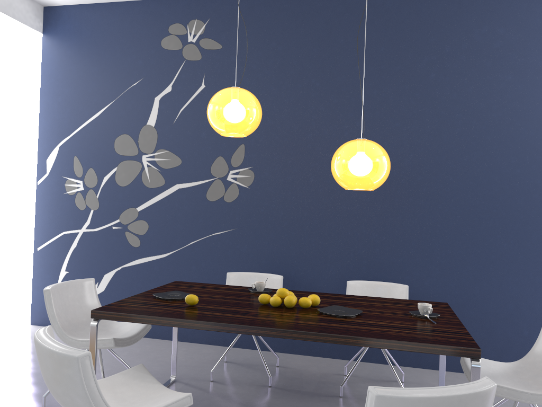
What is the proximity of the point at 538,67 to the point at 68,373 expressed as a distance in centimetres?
422

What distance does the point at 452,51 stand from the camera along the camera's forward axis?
420cm

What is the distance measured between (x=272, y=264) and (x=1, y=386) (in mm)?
2400

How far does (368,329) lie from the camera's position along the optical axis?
8.03ft

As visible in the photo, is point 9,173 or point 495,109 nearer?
point 495,109

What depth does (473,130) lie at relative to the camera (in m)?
4.15

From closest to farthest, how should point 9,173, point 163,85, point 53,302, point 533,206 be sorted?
point 53,302
point 533,206
point 163,85
point 9,173

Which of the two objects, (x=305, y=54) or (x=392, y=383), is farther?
(x=305, y=54)

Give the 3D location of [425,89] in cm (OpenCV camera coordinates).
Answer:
(140, -103, 425)

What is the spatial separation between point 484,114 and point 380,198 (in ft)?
3.81

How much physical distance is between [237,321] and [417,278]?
7.49ft

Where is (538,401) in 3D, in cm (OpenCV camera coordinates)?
(139, 103, 245)

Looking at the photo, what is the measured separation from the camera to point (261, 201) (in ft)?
15.0

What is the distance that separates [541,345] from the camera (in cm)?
286

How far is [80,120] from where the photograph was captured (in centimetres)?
504

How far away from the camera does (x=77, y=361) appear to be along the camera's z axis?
1.84m

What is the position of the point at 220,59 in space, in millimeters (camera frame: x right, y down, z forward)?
(-506, -1438, 4697)

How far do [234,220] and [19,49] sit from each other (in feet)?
10.4

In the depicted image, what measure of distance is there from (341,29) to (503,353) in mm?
3253

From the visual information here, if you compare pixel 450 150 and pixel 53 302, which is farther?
pixel 450 150

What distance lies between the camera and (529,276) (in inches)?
159

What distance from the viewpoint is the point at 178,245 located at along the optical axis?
15.6ft

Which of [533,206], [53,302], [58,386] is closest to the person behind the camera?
[58,386]
